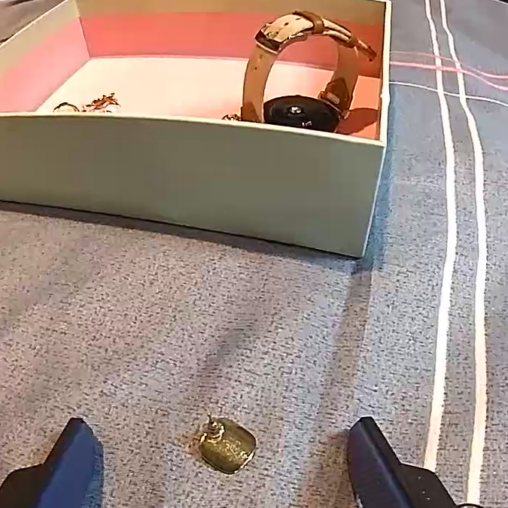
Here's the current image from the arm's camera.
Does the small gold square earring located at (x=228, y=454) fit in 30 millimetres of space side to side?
yes
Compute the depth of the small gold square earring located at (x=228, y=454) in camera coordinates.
117 millimetres
